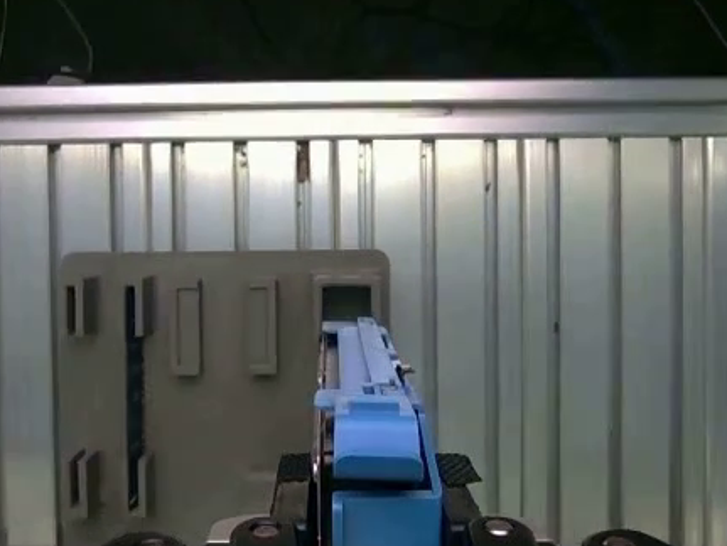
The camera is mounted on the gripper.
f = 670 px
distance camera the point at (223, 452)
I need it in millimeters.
around 426 mm
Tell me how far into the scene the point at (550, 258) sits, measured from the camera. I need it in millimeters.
around 439 mm
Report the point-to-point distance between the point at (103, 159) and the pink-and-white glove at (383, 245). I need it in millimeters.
This photo doesn't show any pink-and-white glove.
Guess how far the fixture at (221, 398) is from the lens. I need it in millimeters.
around 423 mm
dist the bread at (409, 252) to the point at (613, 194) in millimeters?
I can't tell, because I don't see any bread.
